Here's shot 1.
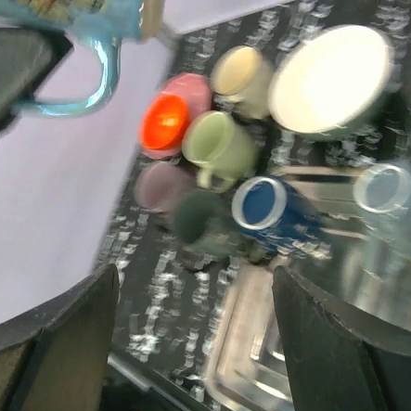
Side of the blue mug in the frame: right.
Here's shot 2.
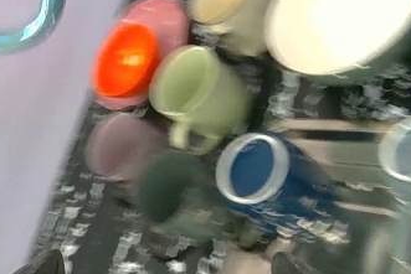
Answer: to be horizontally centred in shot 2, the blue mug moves left.
